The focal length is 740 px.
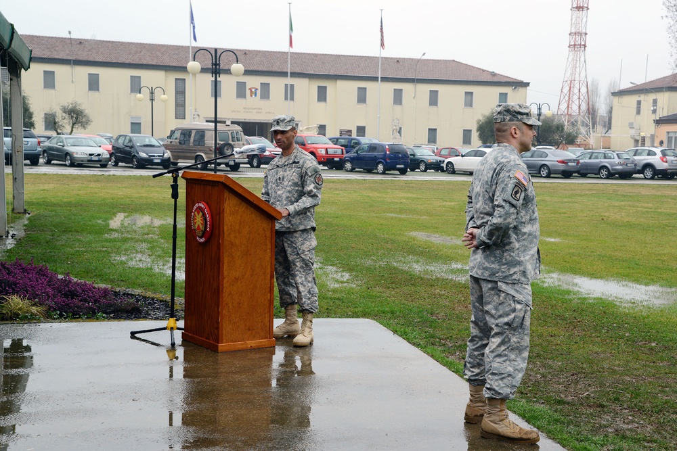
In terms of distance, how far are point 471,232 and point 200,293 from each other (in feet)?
7.50

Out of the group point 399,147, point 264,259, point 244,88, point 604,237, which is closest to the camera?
point 264,259

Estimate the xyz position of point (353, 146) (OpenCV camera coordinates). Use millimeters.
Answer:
(898, -4667, 43719)

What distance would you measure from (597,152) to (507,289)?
3827 cm

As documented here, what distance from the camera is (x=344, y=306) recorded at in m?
7.75

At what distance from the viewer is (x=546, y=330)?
695 cm

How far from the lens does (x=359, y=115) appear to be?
72000 mm

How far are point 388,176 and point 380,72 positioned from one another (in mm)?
32570

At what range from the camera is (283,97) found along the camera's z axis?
70062 millimetres

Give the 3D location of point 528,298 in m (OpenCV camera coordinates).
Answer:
(1.01, 0.39, 3.96)

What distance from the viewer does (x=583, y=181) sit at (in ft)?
114

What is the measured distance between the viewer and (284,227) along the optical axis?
18.9 ft

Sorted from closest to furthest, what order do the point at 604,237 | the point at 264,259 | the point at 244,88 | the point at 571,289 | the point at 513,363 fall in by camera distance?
the point at 513,363, the point at 264,259, the point at 571,289, the point at 604,237, the point at 244,88

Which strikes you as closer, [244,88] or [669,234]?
[669,234]

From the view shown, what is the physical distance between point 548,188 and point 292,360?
2516 centimetres

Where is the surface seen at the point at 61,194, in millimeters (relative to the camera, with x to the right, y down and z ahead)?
(-7542, -849, 20234)

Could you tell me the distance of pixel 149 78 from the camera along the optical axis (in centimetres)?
6781

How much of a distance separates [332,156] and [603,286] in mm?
31271

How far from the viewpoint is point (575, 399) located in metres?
5.00

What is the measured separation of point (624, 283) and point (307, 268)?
5478mm

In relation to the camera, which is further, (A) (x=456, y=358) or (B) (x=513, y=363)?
(A) (x=456, y=358)

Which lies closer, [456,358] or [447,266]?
[456,358]

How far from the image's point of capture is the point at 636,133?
79312mm
